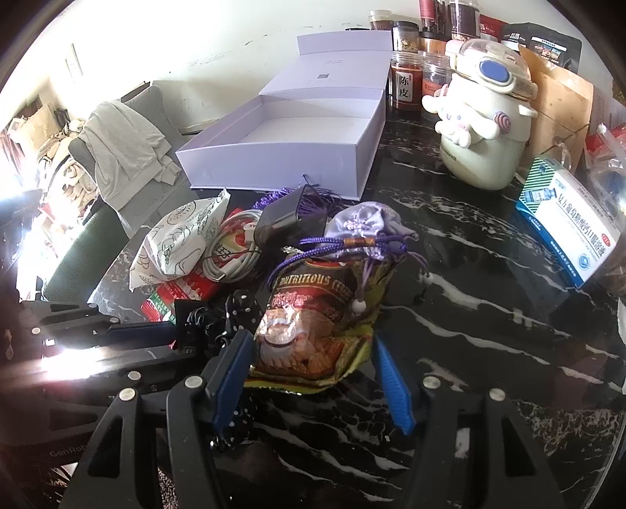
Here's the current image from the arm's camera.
Question: How far back from the lens is the surface at <209, 190>?
Answer: About 27.3 cm

Question: depth check: the surface at <284, 271> vs the surface at <212, 236>, which is farther
Answer: The surface at <212, 236>

Question: Distance between the surface at <284, 271> and the surface at <404, 365> please
Answer: About 7.8 cm

Question: Check: the surface at <356, 327> nearer than 24 cm to camera?
Answer: Yep

Question: Depth check: is the surface at <220, 160> in front of the surface at <404, 365> from the camera's point of view?
Answer: Nope

Question: How far into the scene is the surface at <211, 220>, counting from the camera?
Answer: About 16.9 cm

